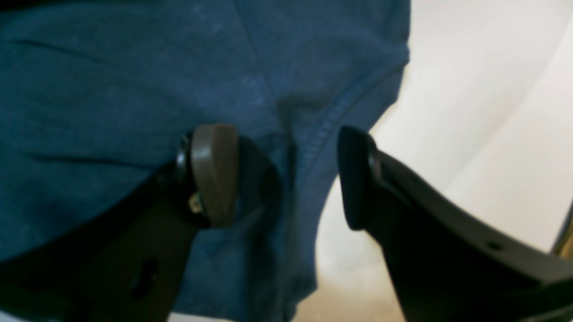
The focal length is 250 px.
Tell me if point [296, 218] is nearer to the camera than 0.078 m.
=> nope
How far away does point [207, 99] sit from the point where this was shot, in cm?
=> About 11.5 cm from the camera.
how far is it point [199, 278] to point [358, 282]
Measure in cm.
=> Somewhere around 11.2 cm.
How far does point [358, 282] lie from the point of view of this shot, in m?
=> The depth is 0.177 m.
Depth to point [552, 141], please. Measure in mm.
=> It's roughly 183 mm from the lens.
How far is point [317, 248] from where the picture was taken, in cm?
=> Looks like 16.1 cm.
